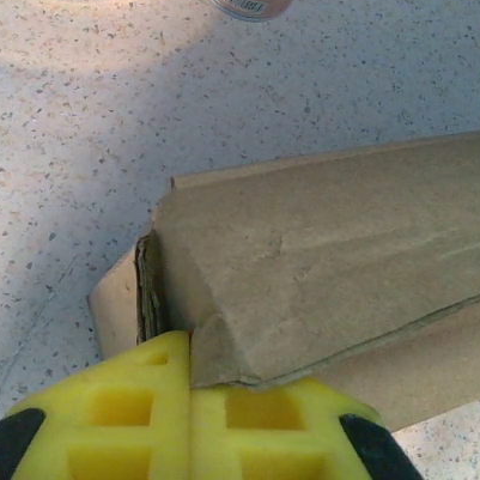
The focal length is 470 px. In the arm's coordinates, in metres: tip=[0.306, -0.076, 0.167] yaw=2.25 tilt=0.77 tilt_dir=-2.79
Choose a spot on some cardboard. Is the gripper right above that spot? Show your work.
Cardboard: at (393, 273)
Where the gripper would land: (110, 333)
Error right in the image ~ 0.034 m
Error up in the image ~ 0.016 m
Image right, in the arm's axes = (cos(yaw), sin(yaw)) = (cos(2.25), sin(2.25)) = (-0.628, 0.778)
Image up, in the arm's axes = (-sin(yaw), cos(yaw)) = (-0.778, -0.628)
Move = error right * image right + error up * image up = 0.034 * (-0.628, 0.778) + 0.016 * (-0.778, -0.628) = (-0.034, 0.016) m
Target = tip + move = (0.306, -0.076) + (-0.034, 0.016) = (0.272, -0.060) m
Distance to move = sqrt((-0.034)**2 + 0.016**2) = 0.038 m
Lined up (within 0.02 m)? 0.038 >= 0.02, so no
